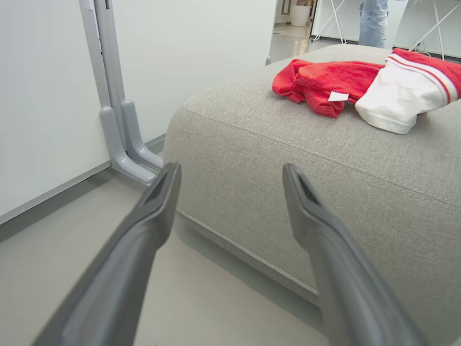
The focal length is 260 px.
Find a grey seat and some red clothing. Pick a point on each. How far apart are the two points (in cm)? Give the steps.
Grey seat: at (418, 188), depth ≈ 29.0 cm
Red clothing: at (305, 81), depth ≈ 37.8 cm
Offset in the image plane ≈ 18.2 cm
Depth offset = 37.8 − 29.0 = 8.8 cm
Distance = √(offset in the image plane² + depth offset²) = √(18.2² + 8.8²) = 20.2 cm
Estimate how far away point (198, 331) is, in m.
0.442
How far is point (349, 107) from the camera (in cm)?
39.7
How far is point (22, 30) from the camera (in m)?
0.463
